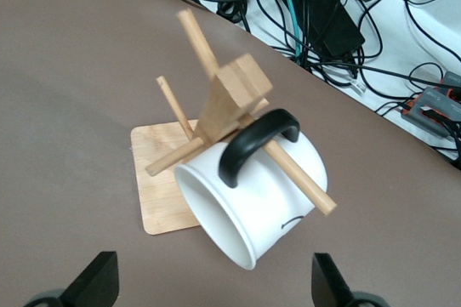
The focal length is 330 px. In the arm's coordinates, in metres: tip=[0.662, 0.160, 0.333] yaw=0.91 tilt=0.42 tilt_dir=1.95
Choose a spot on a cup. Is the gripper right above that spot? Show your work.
Cup: at (247, 217)
Going straight down, the gripper lands at: (179, 250)
Offset right in the image ≈ 0.027 m
Offset up in the image ≈ 0.029 m
Image right, in the arm's axes = (cos(yaw), sin(yaw)) = (cos(0.91), sin(0.91)) = (0.614, 0.790)
Image up, in the arm's axes = (-sin(yaw), cos(yaw)) = (-0.790, 0.614)
Move = offset right · image right + offset up · image up = 0.027 · (0.614, 0.790) + 0.029 · (-0.790, 0.614) = (-0.006, 0.039) m
Target = tip + move = (0.662, 0.160) + (-0.006, 0.039) = (0.656, 0.199) m
Length of the move = √((-0.006)² + 0.039²) = 0.039 m
Lined up (within 0.02 m)? 0.039 ≥ 0.02, so no
